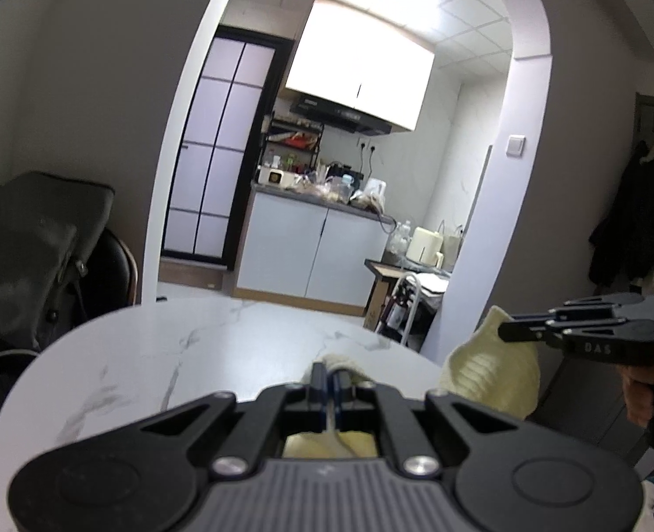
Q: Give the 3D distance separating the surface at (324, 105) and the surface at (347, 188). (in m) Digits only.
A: 0.618
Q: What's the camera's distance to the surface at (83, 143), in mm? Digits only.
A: 611
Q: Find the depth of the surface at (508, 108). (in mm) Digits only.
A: 1116
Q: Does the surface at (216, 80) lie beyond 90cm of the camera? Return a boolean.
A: True
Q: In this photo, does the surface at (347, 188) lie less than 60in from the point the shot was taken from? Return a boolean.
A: False
